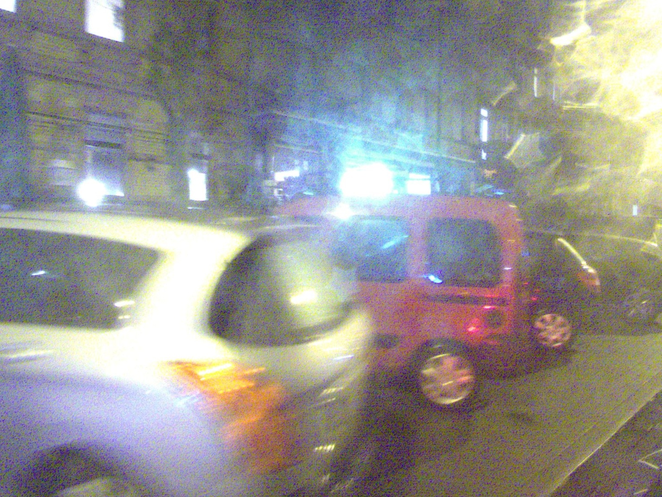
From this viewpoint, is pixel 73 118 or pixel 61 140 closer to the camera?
pixel 73 118

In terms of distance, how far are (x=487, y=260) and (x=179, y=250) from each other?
2786 millimetres

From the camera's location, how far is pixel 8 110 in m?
7.32

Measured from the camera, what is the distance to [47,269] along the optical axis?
74.6 inches

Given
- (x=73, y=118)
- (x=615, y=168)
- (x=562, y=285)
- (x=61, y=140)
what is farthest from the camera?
(x=615, y=168)

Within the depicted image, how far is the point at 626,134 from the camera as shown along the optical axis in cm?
3982

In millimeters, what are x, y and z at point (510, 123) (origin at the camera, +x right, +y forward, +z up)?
(9772, 25973, 6611)

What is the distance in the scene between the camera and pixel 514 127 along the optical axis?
25.9 meters

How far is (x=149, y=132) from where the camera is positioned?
34.5 ft

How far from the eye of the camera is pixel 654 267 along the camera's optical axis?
26.2 ft

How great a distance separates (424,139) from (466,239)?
1693cm

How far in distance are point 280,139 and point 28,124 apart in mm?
7537

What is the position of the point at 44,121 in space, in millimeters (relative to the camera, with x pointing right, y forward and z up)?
(-6359, 9530, 2721)

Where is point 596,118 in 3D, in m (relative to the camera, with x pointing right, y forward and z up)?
(19.04, 34.86, 9.05)

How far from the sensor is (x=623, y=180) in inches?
1558

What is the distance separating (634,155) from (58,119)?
4569cm

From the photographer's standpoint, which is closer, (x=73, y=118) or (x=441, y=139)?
(x=73, y=118)

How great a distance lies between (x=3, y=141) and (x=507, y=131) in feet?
80.8

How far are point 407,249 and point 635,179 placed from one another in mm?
44909

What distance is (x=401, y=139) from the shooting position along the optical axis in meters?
18.9

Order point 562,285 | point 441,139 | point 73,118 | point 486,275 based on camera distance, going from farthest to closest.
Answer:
1. point 441,139
2. point 73,118
3. point 562,285
4. point 486,275

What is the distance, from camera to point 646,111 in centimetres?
4418
